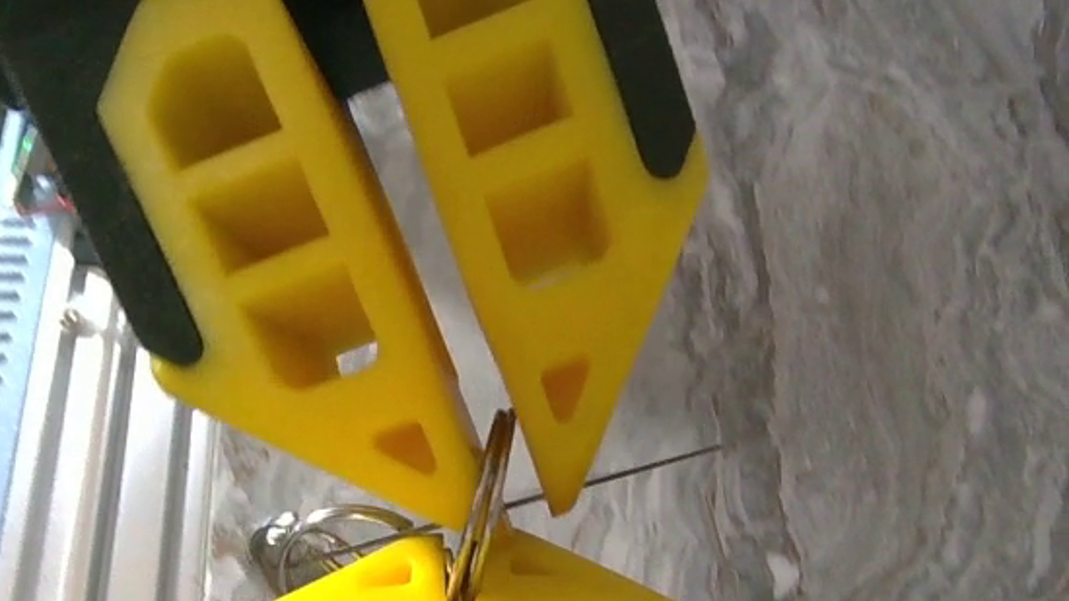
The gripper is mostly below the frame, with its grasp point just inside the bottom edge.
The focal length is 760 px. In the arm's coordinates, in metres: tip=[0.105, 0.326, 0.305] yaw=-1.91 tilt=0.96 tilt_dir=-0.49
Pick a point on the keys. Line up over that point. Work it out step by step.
Keys: pixel (290, 543)
Where the gripper would land: (458, 572)
Gap right in the image ≈ -0.022 m
Gap up in the image ≈ 0.054 m
Image right, in the arm's axes = (cos(yaw), sin(yaw)) = (cos(-1.91), sin(-1.91)) = (-0.333, -0.943)
Image up, in the arm's axes = (-sin(yaw), cos(yaw)) = (0.943, -0.333)
Move = gap right × image right + gap up × image up = -0.022 × (-0.333, -0.943) + 0.054 × (0.943, -0.333) = (0.058, 0.003) m
Target = tip + move = (0.105, 0.326) + (0.058, 0.003) = (0.163, 0.329) m
Length of the move = √(0.058² + 0.003²) = 0.058 m
Lined up before the move (within 0.02 m)? 0.058 ≥ 0.02, so no
